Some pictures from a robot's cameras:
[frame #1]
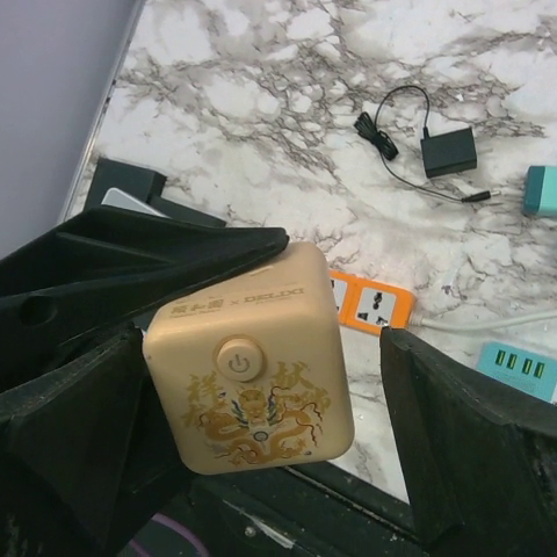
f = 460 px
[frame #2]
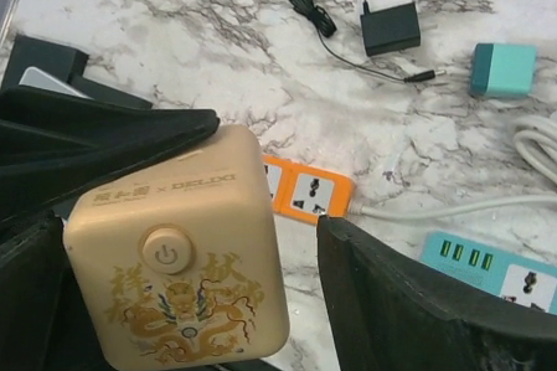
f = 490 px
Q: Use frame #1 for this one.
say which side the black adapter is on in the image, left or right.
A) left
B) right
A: B
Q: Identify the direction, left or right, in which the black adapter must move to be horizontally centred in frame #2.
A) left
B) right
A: A
